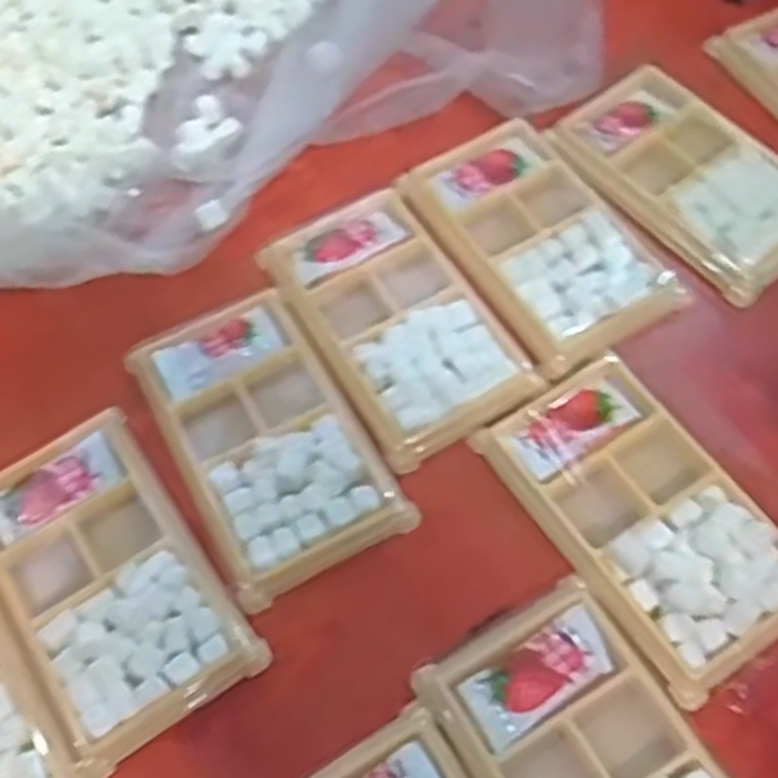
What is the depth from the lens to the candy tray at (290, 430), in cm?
41.3
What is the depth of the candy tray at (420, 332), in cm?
44.2
